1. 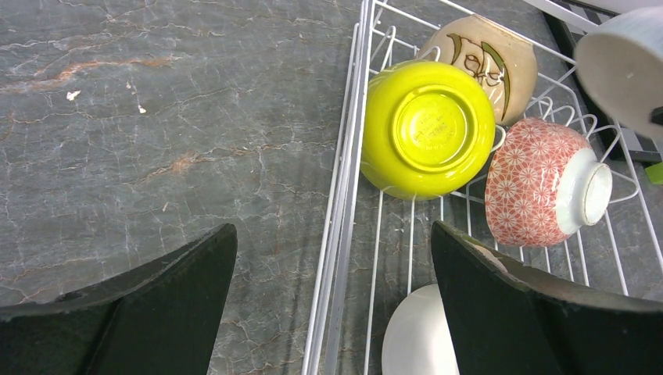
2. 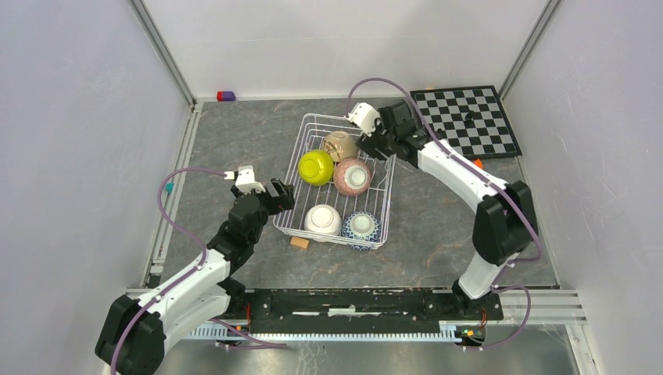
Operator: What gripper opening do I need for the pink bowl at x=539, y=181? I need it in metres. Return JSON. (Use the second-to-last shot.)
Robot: {"result_m": 0.095}
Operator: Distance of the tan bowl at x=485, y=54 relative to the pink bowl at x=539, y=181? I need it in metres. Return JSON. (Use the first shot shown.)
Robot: {"result_m": 0.108}
